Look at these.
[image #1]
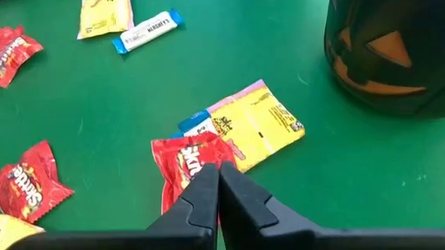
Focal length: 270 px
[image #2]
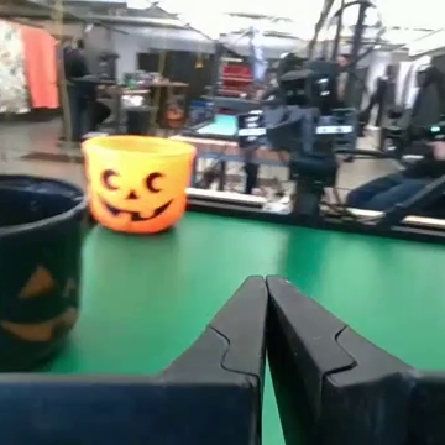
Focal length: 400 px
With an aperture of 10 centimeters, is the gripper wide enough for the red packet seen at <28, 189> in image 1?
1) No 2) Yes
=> 2
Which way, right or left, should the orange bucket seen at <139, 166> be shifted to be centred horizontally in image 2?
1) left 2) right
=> 2
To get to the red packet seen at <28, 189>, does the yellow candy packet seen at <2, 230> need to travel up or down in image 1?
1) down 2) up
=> 2
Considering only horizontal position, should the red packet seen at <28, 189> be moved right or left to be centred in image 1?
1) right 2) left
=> 1
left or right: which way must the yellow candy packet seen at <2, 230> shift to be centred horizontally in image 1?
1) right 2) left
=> 1
